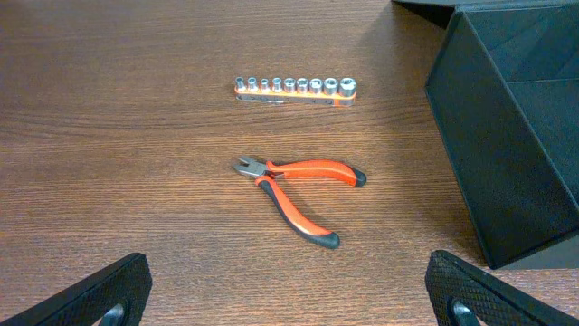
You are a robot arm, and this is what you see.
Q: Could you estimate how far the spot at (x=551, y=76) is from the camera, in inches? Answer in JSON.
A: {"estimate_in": 11.2}
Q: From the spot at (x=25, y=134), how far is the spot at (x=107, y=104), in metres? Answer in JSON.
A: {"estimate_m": 0.083}
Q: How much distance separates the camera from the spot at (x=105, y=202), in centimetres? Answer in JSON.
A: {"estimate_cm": 25.0}
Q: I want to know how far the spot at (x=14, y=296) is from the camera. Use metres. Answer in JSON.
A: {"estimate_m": 0.213}
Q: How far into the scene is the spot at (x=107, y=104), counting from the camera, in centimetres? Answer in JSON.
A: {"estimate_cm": 31.4}
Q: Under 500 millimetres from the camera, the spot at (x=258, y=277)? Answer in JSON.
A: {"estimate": true}
